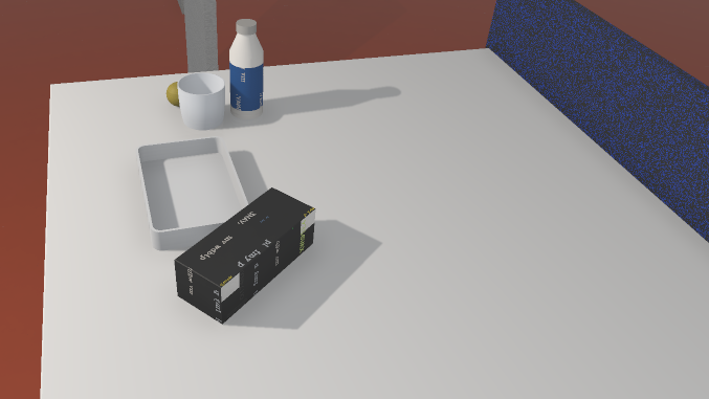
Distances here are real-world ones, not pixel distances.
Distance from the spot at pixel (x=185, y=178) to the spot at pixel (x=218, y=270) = 250 mm
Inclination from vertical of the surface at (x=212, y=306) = 0°
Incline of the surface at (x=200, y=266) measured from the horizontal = 1°
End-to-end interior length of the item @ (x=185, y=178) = 186 mm
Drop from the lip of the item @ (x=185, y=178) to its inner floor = 26 mm
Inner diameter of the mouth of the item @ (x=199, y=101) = 69 mm
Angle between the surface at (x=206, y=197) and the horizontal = 0°
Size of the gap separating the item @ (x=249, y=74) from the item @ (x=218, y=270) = 256 mm
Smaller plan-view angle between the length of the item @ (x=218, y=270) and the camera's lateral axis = 57°
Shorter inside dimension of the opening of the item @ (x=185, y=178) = 117 mm
